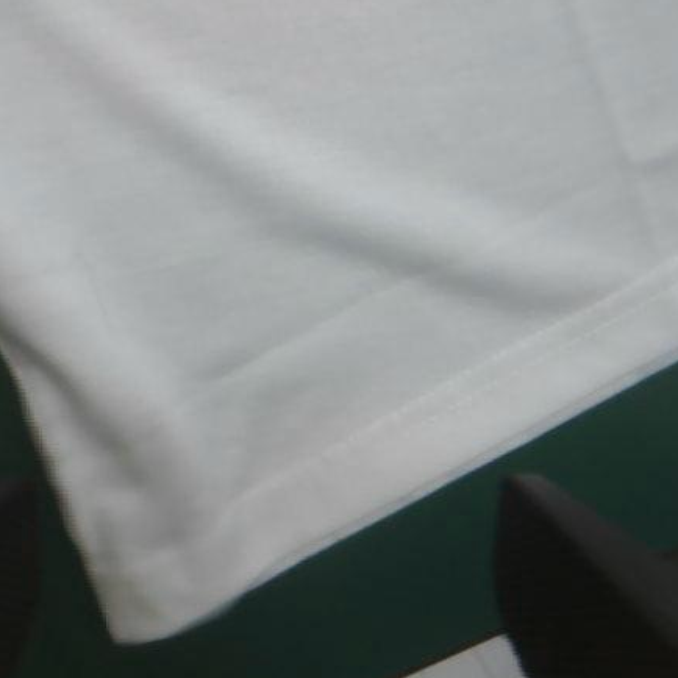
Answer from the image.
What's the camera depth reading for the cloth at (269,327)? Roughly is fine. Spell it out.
eighteen centimetres
